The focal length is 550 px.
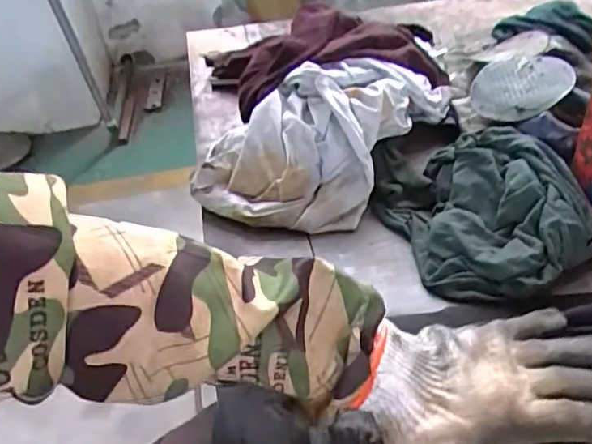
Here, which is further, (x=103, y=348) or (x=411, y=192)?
(x=411, y=192)

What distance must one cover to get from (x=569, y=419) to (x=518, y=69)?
44.8cm

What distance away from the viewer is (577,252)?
1.604ft

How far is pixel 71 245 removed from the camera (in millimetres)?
279

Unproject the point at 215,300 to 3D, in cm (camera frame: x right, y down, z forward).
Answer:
(-4.5, 4.4, 31.1)

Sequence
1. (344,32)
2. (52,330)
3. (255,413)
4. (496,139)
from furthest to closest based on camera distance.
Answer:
(344,32), (496,139), (255,413), (52,330)

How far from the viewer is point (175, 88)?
6.801 ft

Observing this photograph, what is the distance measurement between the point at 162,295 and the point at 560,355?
27.3 cm

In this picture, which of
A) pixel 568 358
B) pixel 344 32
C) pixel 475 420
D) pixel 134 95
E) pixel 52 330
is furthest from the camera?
pixel 134 95

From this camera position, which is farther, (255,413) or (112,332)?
(255,413)

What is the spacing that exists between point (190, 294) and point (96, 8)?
1951 millimetres

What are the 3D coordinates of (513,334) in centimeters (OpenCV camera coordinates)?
(16.1, 8.3, 39.8)

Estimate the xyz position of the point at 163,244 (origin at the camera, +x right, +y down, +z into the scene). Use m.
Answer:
(-0.073, 0.012, 0.311)

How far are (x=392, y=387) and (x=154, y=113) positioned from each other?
5.670ft

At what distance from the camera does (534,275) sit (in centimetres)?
47.1

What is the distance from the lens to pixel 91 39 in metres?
1.978

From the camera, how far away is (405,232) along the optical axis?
55.0 centimetres

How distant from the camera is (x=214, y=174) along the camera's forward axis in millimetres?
600

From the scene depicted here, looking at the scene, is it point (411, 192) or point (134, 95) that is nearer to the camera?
point (411, 192)

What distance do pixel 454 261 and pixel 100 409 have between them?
93.0cm

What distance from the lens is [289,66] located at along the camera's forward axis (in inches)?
24.07

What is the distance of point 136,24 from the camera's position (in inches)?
81.06

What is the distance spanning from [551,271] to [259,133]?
324 millimetres
